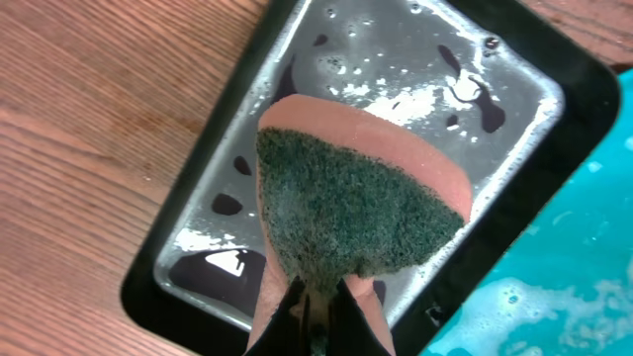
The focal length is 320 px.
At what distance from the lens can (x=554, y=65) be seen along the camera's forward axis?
182mm

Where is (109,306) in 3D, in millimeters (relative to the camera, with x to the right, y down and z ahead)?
(-159, 97, 242)

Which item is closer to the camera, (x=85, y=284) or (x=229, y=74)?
(x=229, y=74)

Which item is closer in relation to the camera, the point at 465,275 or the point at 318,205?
the point at 318,205

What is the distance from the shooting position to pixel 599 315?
0.800 feet

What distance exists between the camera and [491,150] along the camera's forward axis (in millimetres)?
207

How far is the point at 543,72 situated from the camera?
7.53 inches

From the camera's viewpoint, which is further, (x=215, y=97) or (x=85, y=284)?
(x=85, y=284)

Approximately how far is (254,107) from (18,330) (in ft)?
0.839

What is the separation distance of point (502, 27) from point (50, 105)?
11.01 inches

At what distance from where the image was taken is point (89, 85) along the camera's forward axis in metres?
0.202

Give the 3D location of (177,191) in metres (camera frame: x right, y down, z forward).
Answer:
(-0.084, 0.007, 0.191)

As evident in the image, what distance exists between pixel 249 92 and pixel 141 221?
12.0 cm

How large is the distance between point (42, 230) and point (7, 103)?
0.290 feet

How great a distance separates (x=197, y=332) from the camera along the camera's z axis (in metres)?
0.218

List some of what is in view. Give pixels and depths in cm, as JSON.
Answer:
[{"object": "turquoise tray", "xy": [554, 298], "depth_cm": 24.0}, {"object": "black tray", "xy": [163, 288], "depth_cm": 22.7}, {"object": "green-faced pink sponge", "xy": [356, 199], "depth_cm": 9.6}]

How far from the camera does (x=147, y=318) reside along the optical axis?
205mm

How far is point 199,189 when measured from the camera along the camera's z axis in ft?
0.694
